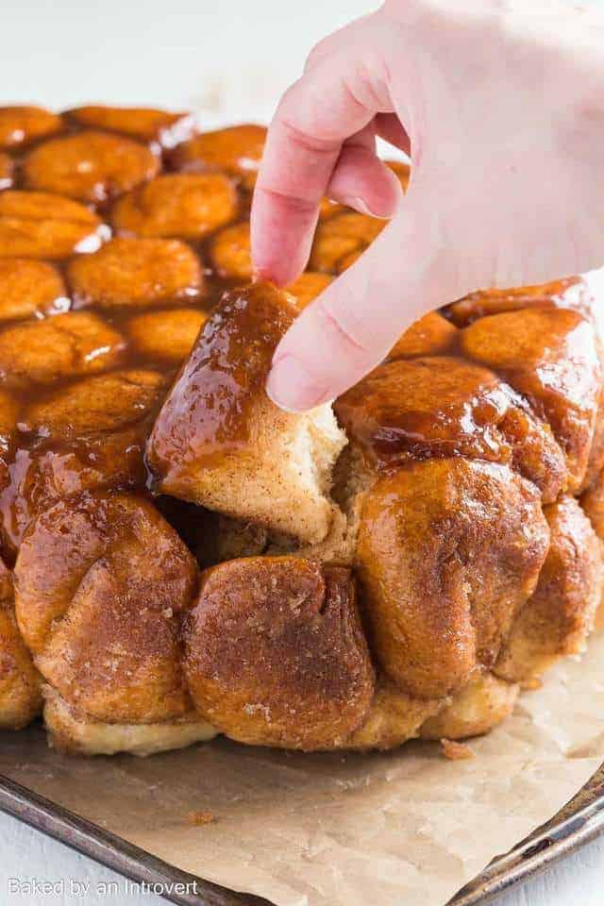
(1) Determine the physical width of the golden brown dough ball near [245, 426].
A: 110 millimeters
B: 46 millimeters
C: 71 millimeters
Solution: B
